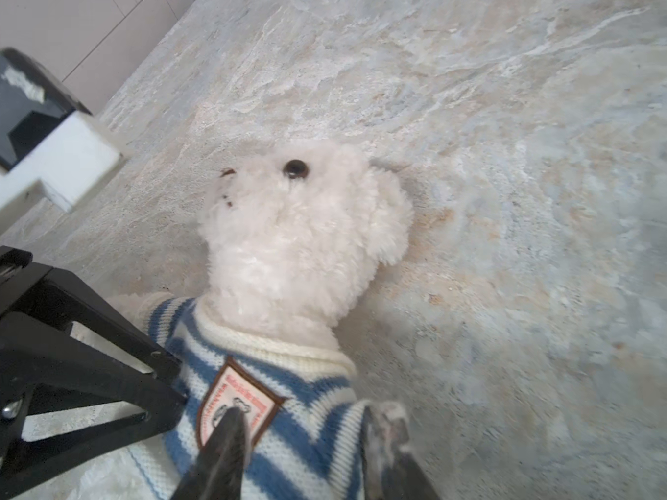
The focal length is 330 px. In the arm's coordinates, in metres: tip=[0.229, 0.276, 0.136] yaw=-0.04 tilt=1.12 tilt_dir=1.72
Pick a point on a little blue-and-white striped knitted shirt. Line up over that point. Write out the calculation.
Little blue-and-white striped knitted shirt: at (302, 470)
Going straight down, the gripper lands at: (333, 441)
Gap right in the picture ≈ -0.011 m
Gap up in the picture ≈ -0.007 m
Picture right, in the arm's axes = (cos(yaw), sin(yaw)) = (cos(-0.04), sin(-0.04)) = (0.999, -0.040)
Picture up, in the arm's axes = (-sin(yaw), cos(yaw)) = (0.040, 0.999)
Move = gap right × picture right + gap up × picture up = -0.011 × (0.999, -0.040) + (-0.007) × (0.040, 0.999) = (-0.011, -0.007) m
Target = tip + move = (0.229, 0.276) + (-0.011, -0.007) = (0.218, 0.269) m
Length of the move = √((-0.011)² + (-0.007)²) = 0.013 m
Lined up already (within 0.02 m)? 0.013 < 0.02, so yes
